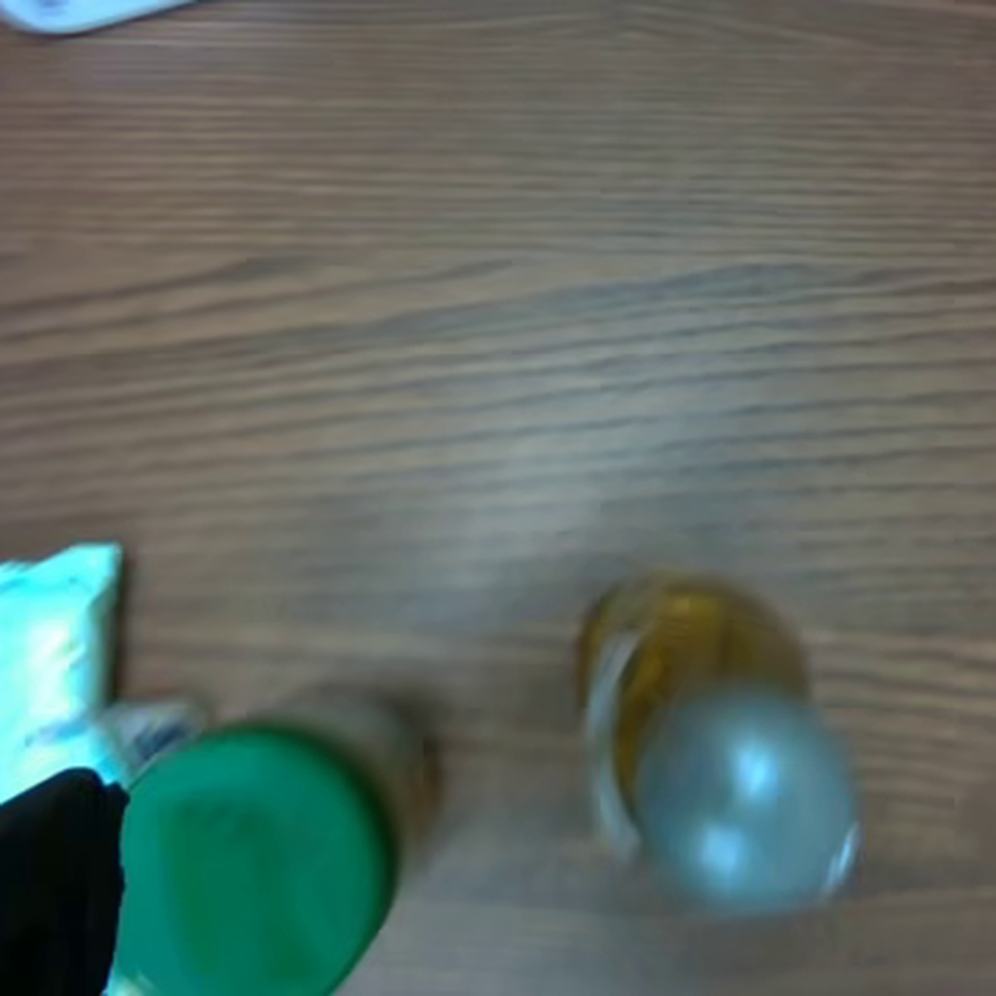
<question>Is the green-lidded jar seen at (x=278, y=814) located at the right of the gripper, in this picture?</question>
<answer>No.</answer>
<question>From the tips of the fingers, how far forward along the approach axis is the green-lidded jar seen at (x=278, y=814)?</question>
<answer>Approx. 0.080 m.</answer>
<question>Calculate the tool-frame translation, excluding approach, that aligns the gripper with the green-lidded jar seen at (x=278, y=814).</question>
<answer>0.071 m left, then 0.077 m down.</answer>
